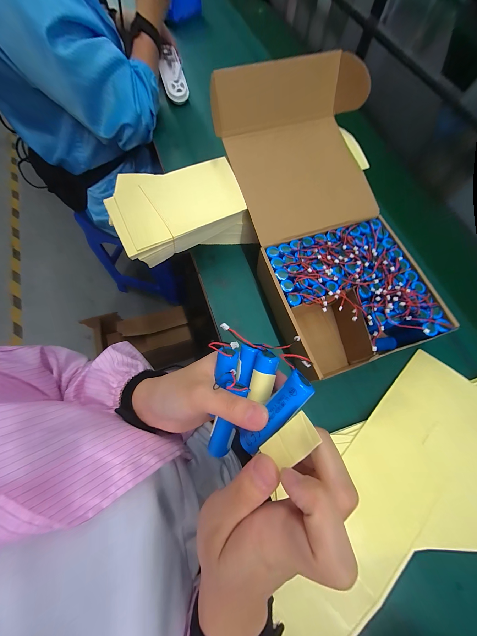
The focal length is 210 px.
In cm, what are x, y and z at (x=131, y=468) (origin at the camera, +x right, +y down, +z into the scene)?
(-8.9, 12.6, 17.8)

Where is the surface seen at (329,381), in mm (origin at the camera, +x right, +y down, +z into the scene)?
(127, 88, 296)

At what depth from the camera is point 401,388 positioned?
306mm

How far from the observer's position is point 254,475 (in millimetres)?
123

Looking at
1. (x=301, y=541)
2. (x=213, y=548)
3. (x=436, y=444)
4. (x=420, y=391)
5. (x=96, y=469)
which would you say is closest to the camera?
(x=301, y=541)

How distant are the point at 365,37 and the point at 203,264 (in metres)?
1.578

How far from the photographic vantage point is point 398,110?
91.3cm

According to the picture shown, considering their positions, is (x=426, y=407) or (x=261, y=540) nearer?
(x=261, y=540)

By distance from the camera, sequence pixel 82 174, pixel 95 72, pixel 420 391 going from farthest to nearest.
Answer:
pixel 82 174
pixel 95 72
pixel 420 391

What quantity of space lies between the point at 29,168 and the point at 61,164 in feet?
3.347

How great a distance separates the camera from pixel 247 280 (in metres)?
0.370

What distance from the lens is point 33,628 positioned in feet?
0.395

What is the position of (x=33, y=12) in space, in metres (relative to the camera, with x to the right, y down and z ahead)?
(-0.294, -0.437, 0.305)

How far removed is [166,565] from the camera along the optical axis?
17.7cm

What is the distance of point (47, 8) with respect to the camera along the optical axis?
0.306 meters

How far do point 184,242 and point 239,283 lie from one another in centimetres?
11.2

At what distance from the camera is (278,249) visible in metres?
0.304

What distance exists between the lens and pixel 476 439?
10.89 inches

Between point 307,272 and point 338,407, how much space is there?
190 mm

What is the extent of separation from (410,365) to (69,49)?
0.721 metres

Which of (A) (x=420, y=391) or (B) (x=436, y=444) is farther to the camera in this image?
(A) (x=420, y=391)

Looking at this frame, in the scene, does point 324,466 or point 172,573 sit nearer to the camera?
point 324,466

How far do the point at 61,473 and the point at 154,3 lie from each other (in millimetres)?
791
